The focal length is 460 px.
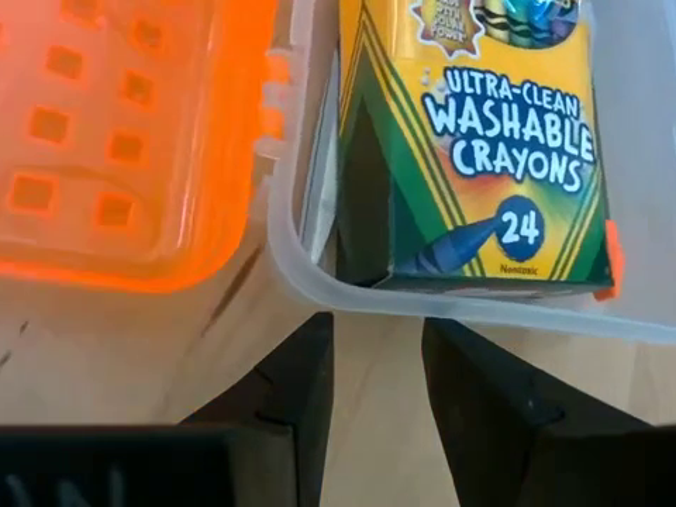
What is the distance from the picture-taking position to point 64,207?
107 mm

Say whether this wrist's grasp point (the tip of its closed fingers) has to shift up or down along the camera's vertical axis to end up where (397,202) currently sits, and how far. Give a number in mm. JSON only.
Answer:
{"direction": "up", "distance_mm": 32}

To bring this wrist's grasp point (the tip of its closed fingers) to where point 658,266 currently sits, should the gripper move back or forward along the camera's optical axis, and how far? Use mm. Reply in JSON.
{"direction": "forward", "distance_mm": 73}

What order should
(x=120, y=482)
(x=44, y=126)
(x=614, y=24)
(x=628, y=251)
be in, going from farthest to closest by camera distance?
(x=614, y=24) > (x=628, y=251) > (x=44, y=126) > (x=120, y=482)

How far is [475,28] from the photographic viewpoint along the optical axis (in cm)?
11.7

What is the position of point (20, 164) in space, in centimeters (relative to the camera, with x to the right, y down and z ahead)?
(-7.4, -2.1, 10.5)

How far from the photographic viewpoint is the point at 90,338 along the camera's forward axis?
0.105 m

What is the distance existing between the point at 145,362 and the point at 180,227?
0.113 ft

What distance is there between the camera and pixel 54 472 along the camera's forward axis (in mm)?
34

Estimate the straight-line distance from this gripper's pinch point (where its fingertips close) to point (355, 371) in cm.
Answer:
2.1

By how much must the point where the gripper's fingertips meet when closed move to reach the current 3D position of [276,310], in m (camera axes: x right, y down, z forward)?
(-0.026, -0.005, 0.013)

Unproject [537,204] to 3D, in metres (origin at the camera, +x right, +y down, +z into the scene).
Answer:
(0.050, -0.012, 0.115)

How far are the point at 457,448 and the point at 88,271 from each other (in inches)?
3.52

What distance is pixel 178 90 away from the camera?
0.407 feet

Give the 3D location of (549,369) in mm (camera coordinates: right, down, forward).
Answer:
(70, 38, 150)

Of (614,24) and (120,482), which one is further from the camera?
(614,24)

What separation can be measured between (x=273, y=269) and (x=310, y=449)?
58 mm

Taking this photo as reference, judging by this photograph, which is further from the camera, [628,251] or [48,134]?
[628,251]

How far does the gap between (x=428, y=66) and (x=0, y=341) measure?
117mm

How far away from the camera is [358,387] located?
12.5 cm

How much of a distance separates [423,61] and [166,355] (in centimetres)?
9.5

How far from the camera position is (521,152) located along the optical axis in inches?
4.53

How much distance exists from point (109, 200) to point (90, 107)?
0.081 ft

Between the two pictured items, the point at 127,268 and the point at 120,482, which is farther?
the point at 127,268

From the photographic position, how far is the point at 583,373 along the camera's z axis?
0.155 m

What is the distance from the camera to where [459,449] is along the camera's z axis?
80 mm

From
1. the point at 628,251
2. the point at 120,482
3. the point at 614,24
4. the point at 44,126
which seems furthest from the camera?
the point at 614,24
